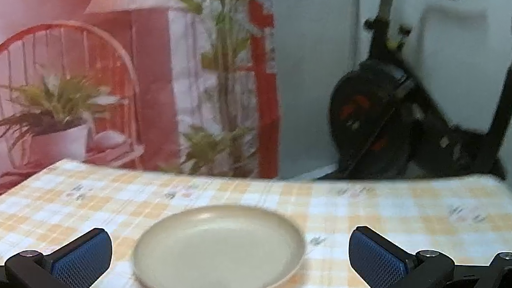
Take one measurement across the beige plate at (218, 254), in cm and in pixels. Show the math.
Real size ~ 19.4 cm
Opposite edges: (133, 264), (304, 243)
Size in pixels = sqrt((304 - 133)**2 + (264 - 243)**2) = 172 px
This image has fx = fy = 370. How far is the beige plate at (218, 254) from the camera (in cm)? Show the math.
Depth = focal length * real size / size in pixels = 370 * 19.4 / 172 = 41.7 cm
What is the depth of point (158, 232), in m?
0.446
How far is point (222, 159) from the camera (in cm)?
112.3
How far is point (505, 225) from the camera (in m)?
0.395
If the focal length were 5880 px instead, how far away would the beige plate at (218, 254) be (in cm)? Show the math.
Depth = focal length * real size / size in pixels = 5880 * 19.4 / 172 = 663.2 cm
